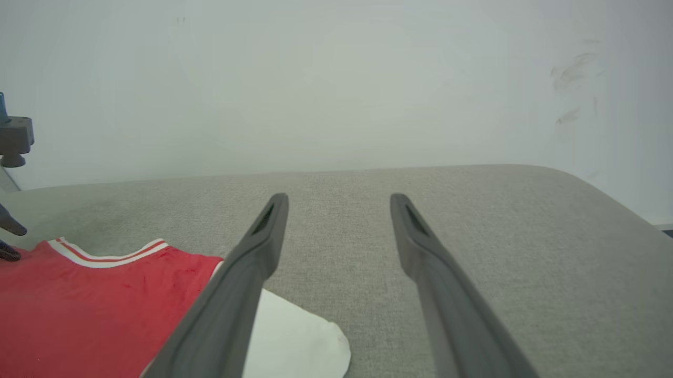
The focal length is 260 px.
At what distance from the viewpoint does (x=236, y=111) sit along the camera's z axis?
535 mm

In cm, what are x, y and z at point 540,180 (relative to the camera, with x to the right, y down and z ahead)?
(28.4, -0.8, 34.9)

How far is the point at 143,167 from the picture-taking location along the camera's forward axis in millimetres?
612

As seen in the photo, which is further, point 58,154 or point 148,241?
point 58,154

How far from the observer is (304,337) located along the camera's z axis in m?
0.174

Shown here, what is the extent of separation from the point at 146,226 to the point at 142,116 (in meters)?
0.378

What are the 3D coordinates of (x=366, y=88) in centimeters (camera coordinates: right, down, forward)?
(6.1, -18.9, 50.2)

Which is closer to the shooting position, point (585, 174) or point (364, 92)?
point (364, 92)

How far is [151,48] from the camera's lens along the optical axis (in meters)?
0.485

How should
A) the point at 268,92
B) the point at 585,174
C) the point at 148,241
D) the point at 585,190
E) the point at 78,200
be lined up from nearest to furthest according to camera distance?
the point at 148,241 < the point at 585,190 < the point at 78,200 < the point at 268,92 < the point at 585,174

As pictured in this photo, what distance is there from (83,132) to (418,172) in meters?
0.747

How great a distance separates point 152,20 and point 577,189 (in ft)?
2.432

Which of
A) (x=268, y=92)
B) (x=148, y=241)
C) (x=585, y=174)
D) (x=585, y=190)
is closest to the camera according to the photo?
(x=148, y=241)

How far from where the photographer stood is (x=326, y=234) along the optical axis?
263 mm

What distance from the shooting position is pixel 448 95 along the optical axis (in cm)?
50.0

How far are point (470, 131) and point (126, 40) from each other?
70.7 cm

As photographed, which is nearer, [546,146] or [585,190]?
[585,190]

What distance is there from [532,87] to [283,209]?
1.949 ft

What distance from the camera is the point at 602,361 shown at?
150 millimetres

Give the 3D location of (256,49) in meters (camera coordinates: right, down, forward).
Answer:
(-0.148, -0.256, 0.477)

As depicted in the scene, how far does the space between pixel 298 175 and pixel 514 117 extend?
1.484 feet

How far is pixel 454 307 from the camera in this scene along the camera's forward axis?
0.064 metres

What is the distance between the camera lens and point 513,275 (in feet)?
0.686
